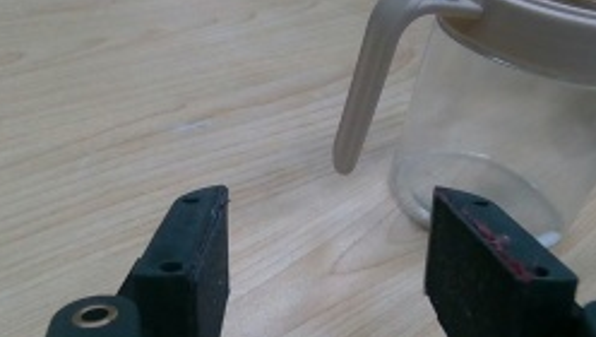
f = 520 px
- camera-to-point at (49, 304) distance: 201 millimetres
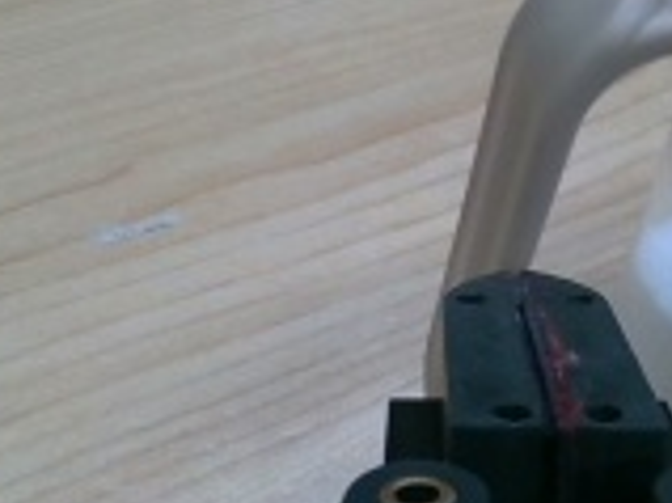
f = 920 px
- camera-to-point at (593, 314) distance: 103 millimetres
